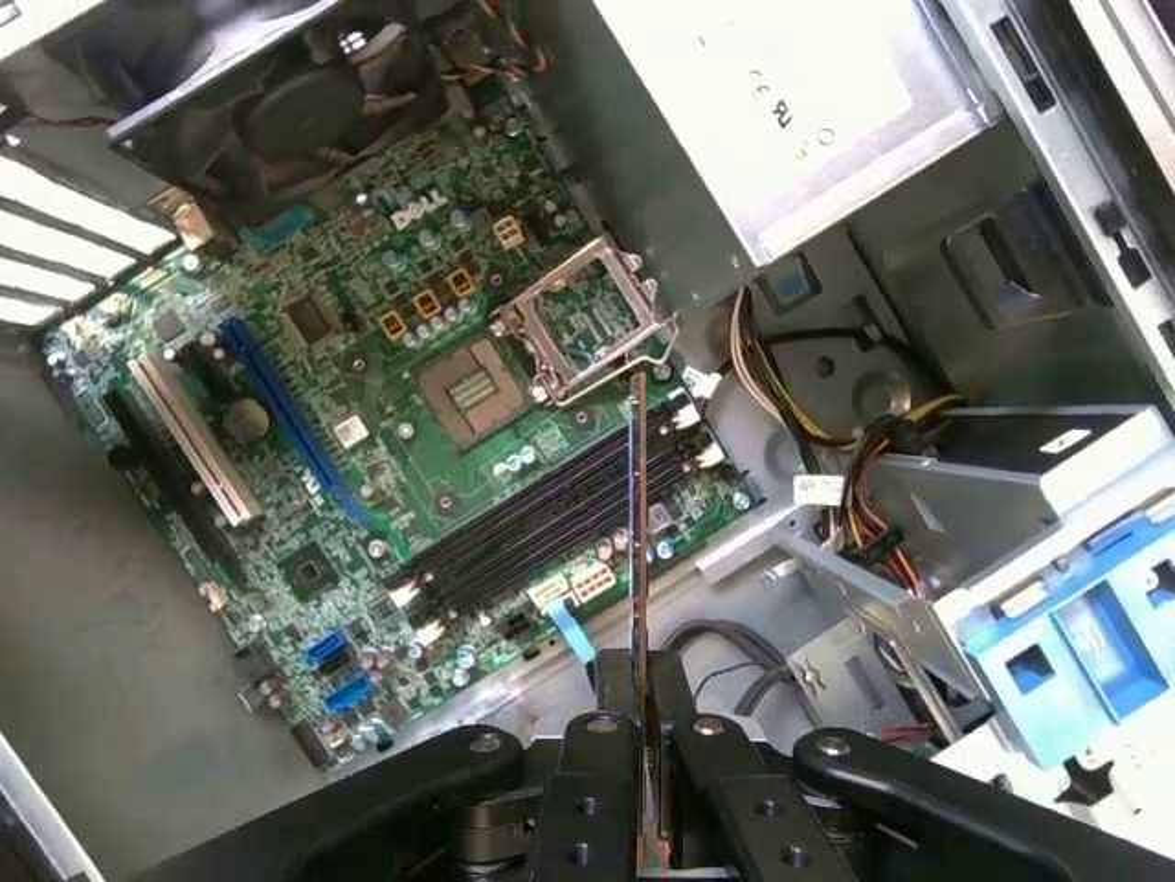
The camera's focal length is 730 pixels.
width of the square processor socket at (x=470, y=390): 1.6 inches.
